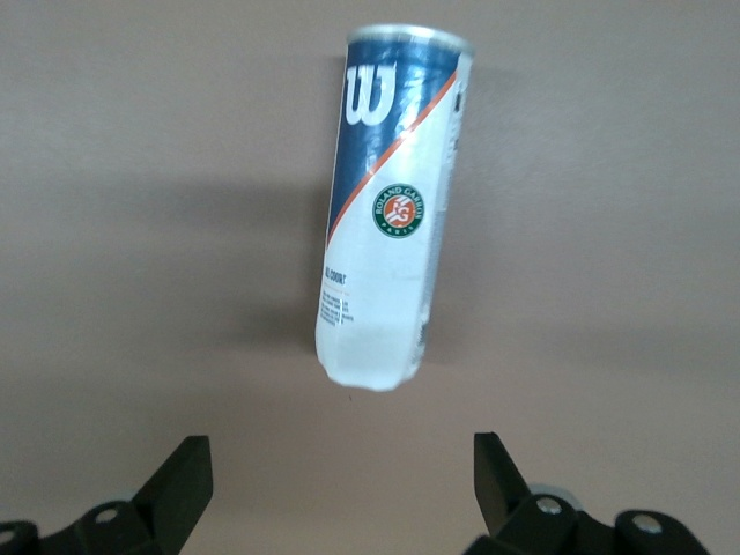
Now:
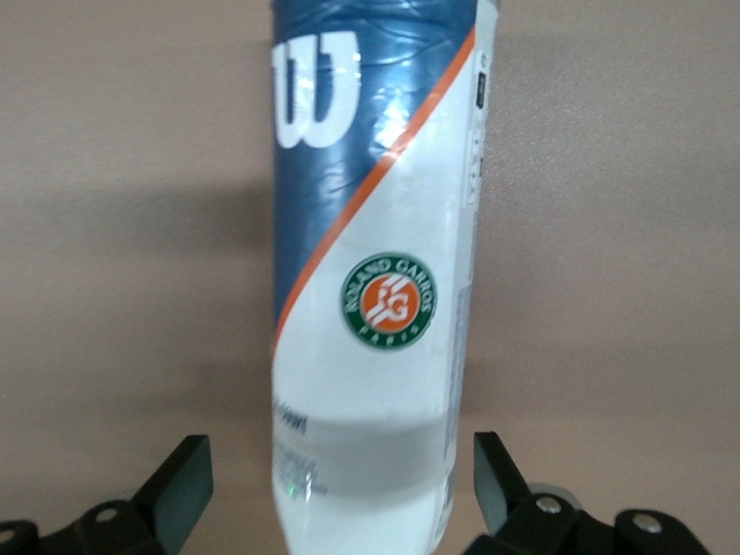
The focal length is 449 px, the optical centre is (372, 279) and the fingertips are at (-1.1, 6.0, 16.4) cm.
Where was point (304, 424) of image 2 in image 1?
[344, 279]
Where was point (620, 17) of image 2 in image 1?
[553, 63]
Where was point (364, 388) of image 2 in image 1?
[380, 258]
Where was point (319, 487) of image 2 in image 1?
[349, 317]
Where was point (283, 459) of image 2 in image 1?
[327, 305]
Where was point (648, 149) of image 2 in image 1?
[566, 145]
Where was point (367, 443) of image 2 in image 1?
[378, 290]
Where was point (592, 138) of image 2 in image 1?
[532, 135]
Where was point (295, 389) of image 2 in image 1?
[341, 258]
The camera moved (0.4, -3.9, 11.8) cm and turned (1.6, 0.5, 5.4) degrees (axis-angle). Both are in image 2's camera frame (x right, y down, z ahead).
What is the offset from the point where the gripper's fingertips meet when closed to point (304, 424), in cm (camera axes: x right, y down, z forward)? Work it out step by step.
Same point in image 1: (344, 279)
Lens distortion: small
Without the rotation = (344, 279) rotated by (-1.6, -0.5, -5.4) degrees = (341, 294)
Disparity in y = 294 − 424 = -130 px
Pixels from centre = 294 − 279 = 15 px
Depth = (focal length × move down − pixels from centre × move ahead) / disparity = (449 × (-3.9) − 15 × 11.8) / (-130) = (-1751.1 − 177) / (-130) = -1928.1 / (-130) = 14.8 cm
Right of the camera = (x − centre x) × depth / focal length = (304 − 372) × 14.8 / 449 = -2.2 cm
Down from the camera = (y − centre y) × depth / focal length = (424 − 279) × 14.8 / 449 = 4.8 cm
Offset = (right, down, depth) − fingertips = (-2.2, 4.8, 14.8) − (-1.1, 6.0, 16.4) = (-1.1, -1.2, -1.6) cm
Between the fingers? maybe
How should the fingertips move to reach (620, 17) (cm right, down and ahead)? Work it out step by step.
Same point in image 1: (553, 63)
Lens distortion: small
Without the rotation = (553, 63) rotated by (-1.6, -0.5, -5.4) degrees = (526, 63)
Disparity in x = 526 − 620 = -94 px
Pixels from centre = 526 − 372 = 154 px
Depth = (focal length × move right − pixels from centre × move ahead) / disparity = (449 × 0.4 − 154 × 11.8) / (-94) = (179.6 − 1817.2) / (-94) = -1637.6 / (-94) = 17.4 cm
Right of the camera ≈ 9.7 cm
Down from the camera ≈ -10.3 cm
Offset = (right, down, depth) − fingertips = (9.7, -10.3, 17.4) − (-1.1, 6.0, 16.4) = (10.8, -16.3, 1.0) cm
Between the fingers? no
